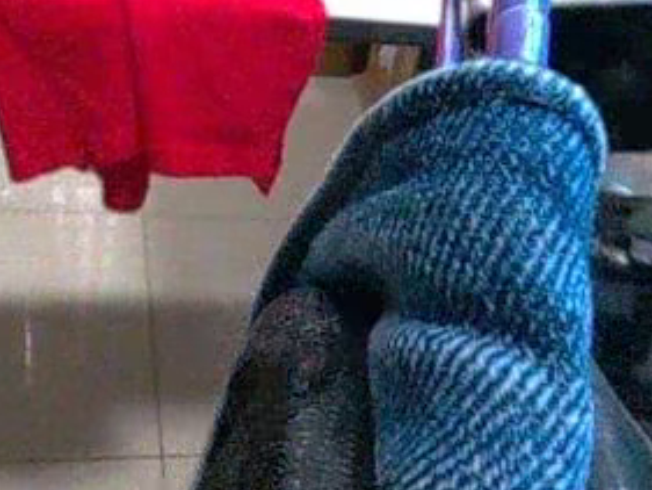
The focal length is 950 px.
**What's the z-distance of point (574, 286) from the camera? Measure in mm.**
Roughly 64mm.

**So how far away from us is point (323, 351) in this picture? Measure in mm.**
Roughly 72mm.

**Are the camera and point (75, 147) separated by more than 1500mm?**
No.

